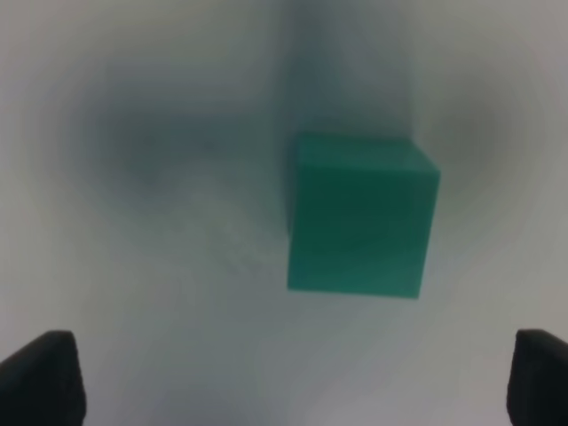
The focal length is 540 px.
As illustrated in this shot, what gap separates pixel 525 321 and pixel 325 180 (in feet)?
0.392

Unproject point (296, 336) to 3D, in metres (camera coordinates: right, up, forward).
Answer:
(0.003, -0.048, 0.215)

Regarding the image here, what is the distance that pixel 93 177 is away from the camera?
7.58 inches

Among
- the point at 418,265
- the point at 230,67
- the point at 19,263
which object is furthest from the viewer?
the point at 19,263

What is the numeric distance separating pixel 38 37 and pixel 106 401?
14.3cm

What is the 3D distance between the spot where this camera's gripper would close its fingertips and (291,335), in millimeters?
93

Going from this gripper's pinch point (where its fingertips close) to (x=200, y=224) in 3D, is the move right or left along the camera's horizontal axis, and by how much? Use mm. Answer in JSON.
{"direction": "left", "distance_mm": 36}

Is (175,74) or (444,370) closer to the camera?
(175,74)

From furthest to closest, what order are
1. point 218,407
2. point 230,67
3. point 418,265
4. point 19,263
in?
1. point 218,407
2. point 19,263
3. point 230,67
4. point 418,265

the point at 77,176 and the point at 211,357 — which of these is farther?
the point at 211,357

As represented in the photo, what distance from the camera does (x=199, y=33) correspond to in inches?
6.98

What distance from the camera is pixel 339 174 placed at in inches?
5.77

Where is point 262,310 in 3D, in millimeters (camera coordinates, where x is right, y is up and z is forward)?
(-10, -37, 211)

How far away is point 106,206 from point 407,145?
10.9 cm

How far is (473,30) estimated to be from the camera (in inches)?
7.04

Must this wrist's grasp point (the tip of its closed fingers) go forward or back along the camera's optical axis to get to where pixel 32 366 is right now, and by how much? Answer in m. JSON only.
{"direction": "back", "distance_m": 0.024}

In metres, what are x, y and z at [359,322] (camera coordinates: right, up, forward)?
(0.028, -0.042, 0.214)

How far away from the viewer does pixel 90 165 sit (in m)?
0.191

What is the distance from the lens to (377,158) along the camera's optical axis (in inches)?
6.32

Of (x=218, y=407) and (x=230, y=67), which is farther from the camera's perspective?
(x=218, y=407)

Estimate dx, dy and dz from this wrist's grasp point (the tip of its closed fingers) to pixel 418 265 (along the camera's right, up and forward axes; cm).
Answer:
(3.4, 1.6, 3.1)

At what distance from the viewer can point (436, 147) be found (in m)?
0.191

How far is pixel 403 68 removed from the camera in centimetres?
18.2

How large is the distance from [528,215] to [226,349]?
127 millimetres

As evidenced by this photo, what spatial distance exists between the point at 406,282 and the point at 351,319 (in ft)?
0.204

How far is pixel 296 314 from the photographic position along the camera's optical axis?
0.212 m

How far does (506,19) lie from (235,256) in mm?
124
